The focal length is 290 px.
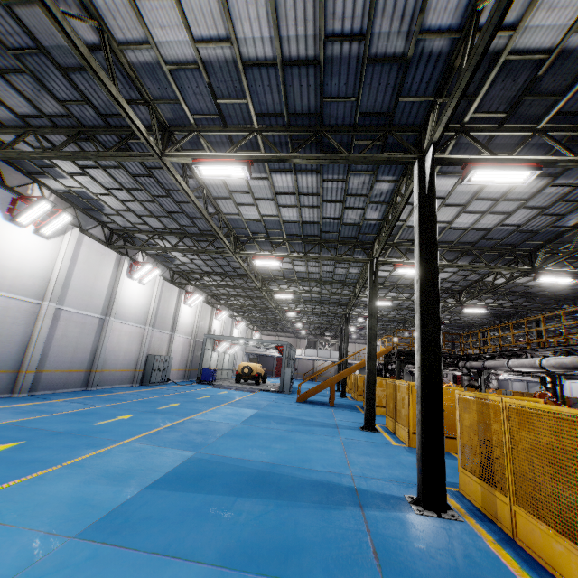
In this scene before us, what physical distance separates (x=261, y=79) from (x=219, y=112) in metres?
1.63

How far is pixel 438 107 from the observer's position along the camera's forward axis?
7176 millimetres

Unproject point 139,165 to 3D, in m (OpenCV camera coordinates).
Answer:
(-5.69, -4.69, 11.00)

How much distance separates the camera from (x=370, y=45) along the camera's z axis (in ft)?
20.3

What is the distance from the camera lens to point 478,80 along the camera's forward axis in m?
6.66

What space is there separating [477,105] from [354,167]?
366cm

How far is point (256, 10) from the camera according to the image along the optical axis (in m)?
5.77

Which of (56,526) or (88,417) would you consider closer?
(56,526)

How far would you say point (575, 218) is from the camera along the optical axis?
451 inches

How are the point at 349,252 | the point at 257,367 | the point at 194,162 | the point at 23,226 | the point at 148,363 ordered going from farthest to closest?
1. the point at 257,367
2. the point at 148,363
3. the point at 349,252
4. the point at 23,226
5. the point at 194,162

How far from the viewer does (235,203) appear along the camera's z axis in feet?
42.1

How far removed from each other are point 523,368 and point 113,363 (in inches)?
852

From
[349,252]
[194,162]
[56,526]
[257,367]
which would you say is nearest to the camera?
[56,526]

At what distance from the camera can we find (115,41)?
21.6ft

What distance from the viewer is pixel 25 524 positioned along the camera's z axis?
12.9 ft

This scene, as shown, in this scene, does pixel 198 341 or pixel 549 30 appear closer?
pixel 549 30

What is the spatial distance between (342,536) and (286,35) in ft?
30.8

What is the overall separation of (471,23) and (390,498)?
9.40 meters

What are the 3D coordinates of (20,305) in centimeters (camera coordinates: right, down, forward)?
(-1140, 71, 1226)

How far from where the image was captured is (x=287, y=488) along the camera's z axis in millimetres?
5961

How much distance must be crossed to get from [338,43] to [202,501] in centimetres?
941

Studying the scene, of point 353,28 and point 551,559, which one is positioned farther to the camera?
point 353,28

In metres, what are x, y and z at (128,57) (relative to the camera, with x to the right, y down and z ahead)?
(-3.86, -5.57, 6.95)
